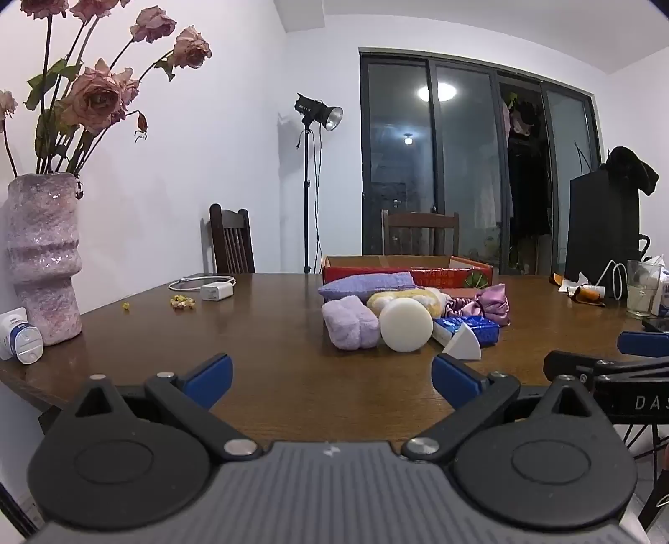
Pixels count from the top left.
### The surface at <330, 156> vs the surface at <250, 389>: is the first one nearer the camera? Reply YES or NO.
NO

### Tell me whether the surface at <174, 440> is closer to the camera than the surface at <526, 508>. Reply YES or NO.
NO

### Of the two, the surface at <147, 269> and the surface at <506, 124>, which one is farther back?
the surface at <506, 124>

